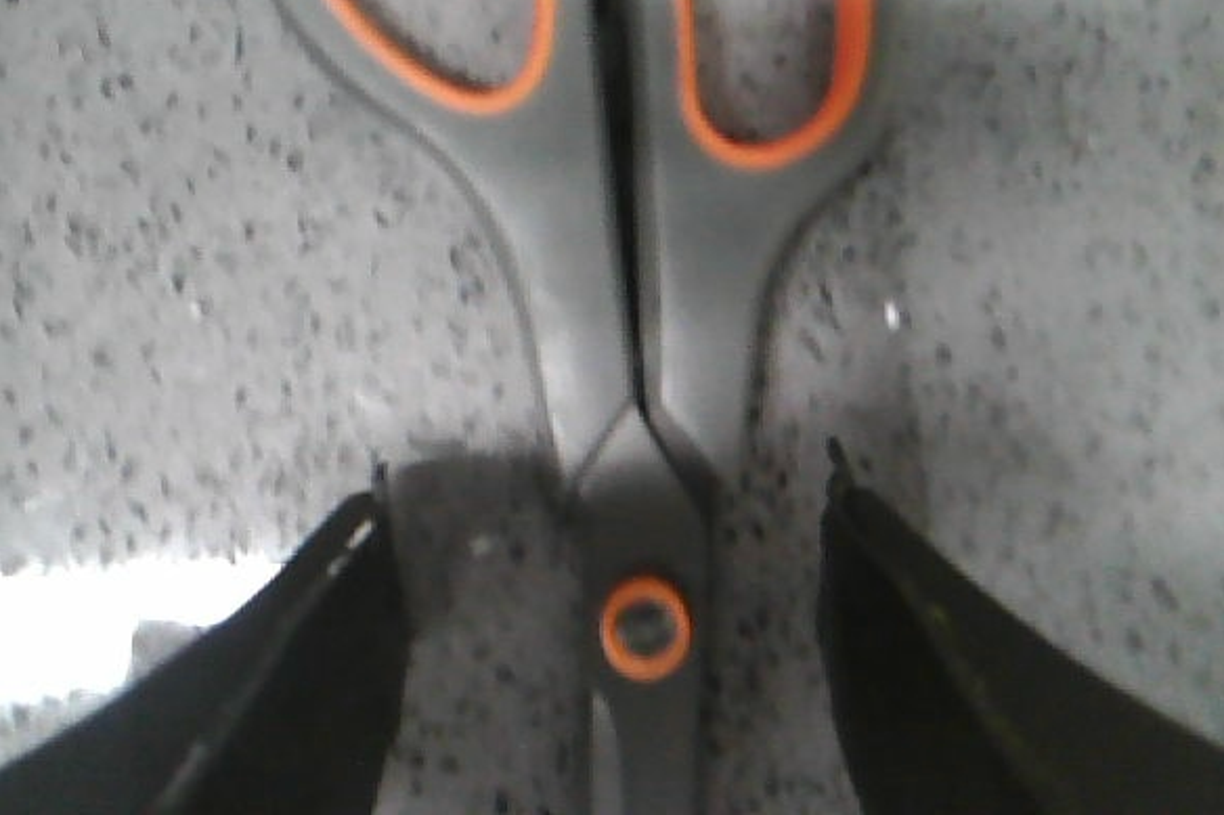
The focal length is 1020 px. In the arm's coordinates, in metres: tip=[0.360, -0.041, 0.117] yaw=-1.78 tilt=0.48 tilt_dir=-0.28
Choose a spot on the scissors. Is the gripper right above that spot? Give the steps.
Scissors: pixel (644, 327)
Where the gripper would land: (611, 562)
Offset right in the image: about 0.005 m
Offset up in the image: about 0.028 m
Image right, in the arm's axes = (cos(yaw), sin(yaw)) = (cos(-1.78), sin(-1.78)) = (-0.208, -0.978)
Image up, in the arm's axes = (-sin(yaw), cos(yaw)) = (0.978, -0.208)
Move = offset right * image right + offset up * image up = 0.005 * (-0.208, -0.978) + 0.028 * (0.978, -0.208) = (0.026, -0.011) m
Goal = tip + move = (0.360, -0.041) + (0.026, -0.011) = (0.386, -0.052) m
Distance to move = sqrt(0.026^2 + (-0.011)^2) = 0.028 m
Lined up (within 0.02 m)? 0.028 >= 0.02, so no
